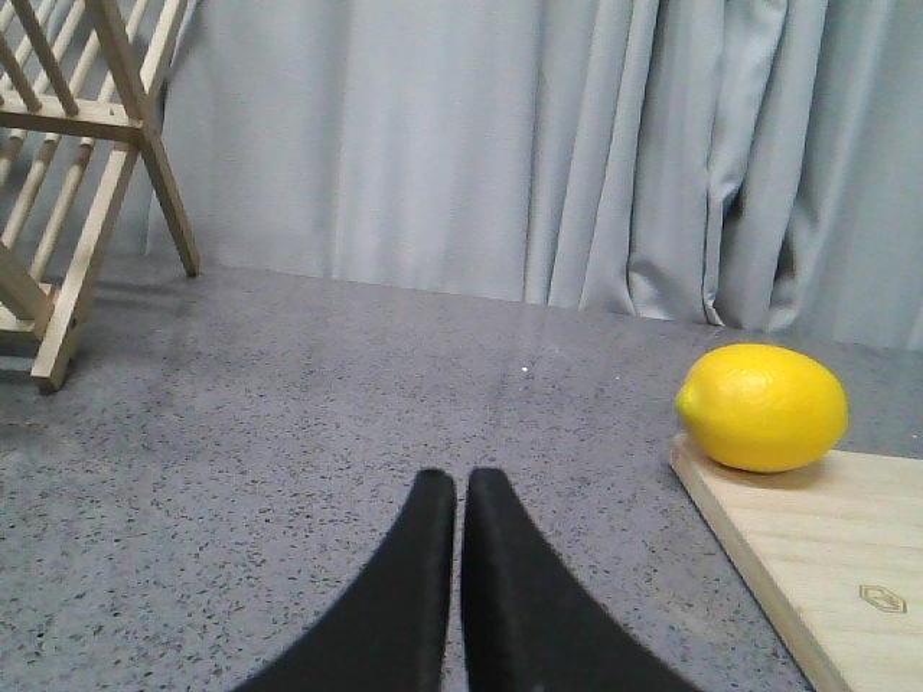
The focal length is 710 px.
Which is nearest the camera out of the wooden rack and the lemon?

the lemon

i wonder if the lemon is wider than 4.1 centimetres

yes

Between the lemon seen at (763, 408) and the wooden rack seen at (80, 160), what's the distance (cm)? No need to be exact. Don't use digits.

forty-five centimetres

